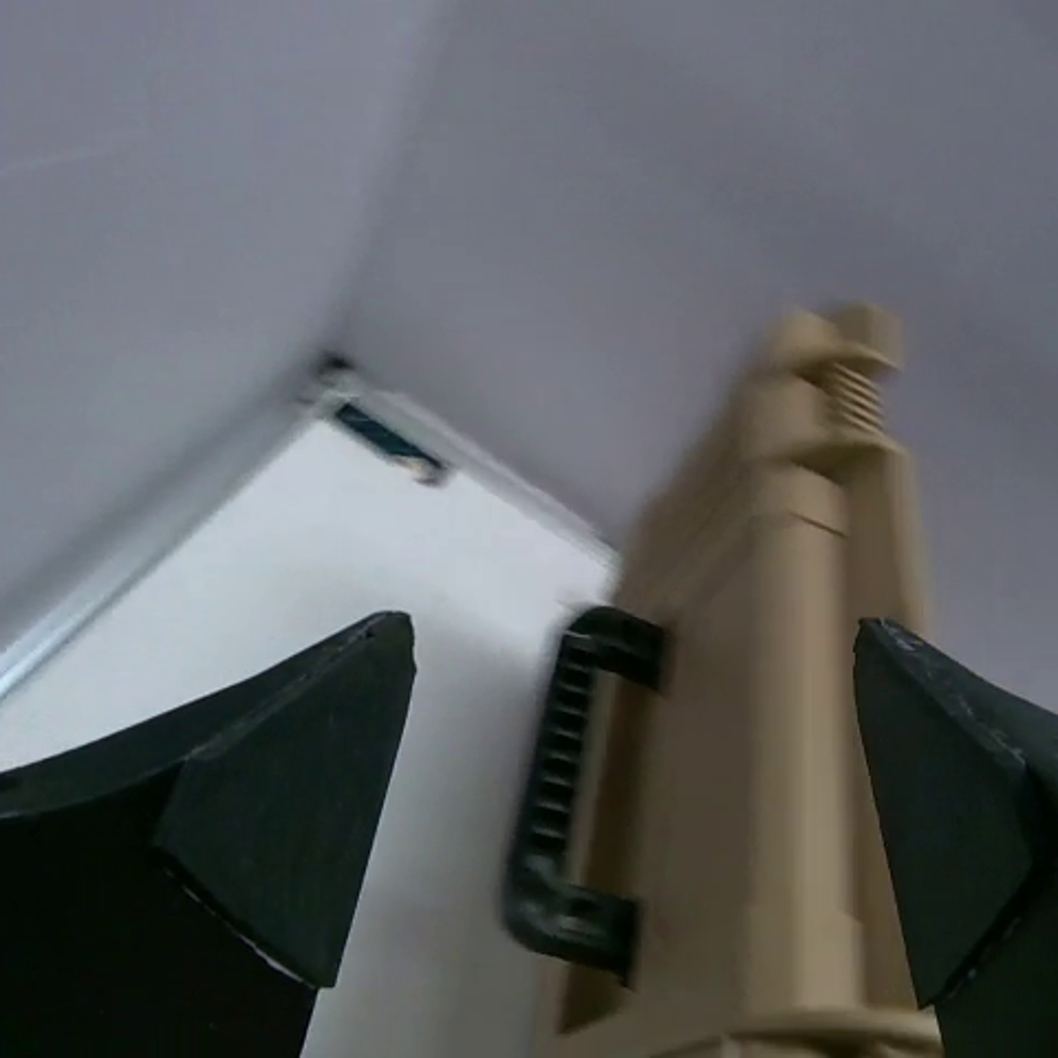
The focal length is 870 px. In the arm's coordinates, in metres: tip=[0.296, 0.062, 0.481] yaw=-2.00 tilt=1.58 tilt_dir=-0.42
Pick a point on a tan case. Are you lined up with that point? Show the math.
Tan case: at (724, 814)
Going straight down, the gripper lands at: (185, 1051)
Offset right in the image ≈ 0.086 m
Offset up in the image ≈ 0.019 m
Image right, in the arm's axes = (cos(yaw), sin(yaw)) = (cos(-2.00), sin(-2.00)) = (-0.416, -0.909)
Image up, in the arm's axes = (-sin(yaw), cos(yaw)) = (0.909, -0.416)
Move = offset right · image right + offset up · image up = 0.086 · (-0.416, -0.909) + 0.019 · (0.909, -0.416) = (-0.019, -0.086) m
Goal = tip + move = (0.296, 0.062) + (-0.019, -0.086) = (0.277, -0.024) m
Distance to move = √((-0.019)² + (-0.086)²) = 0.088 m
Lined up (within 0.02 m)? 0.088 ≥ 0.02, so no
